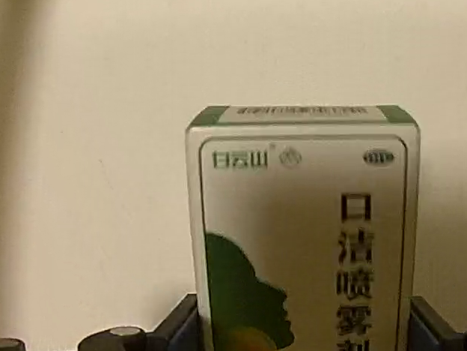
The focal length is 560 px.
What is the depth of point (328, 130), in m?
0.124
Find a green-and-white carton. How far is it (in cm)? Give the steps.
Position in the image: (301, 194)
Edges: (197, 283), (411, 282)
Size in the image = √((411 − 197)² + (283 − 282)²) = 214 px
True size ≈ 5.1 cm
Distance = focal length × true size ÷ size in the image = 560 × 5.1 ÷ 214 = 13.3 cm
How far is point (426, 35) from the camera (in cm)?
24.4
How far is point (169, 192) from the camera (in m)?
0.216
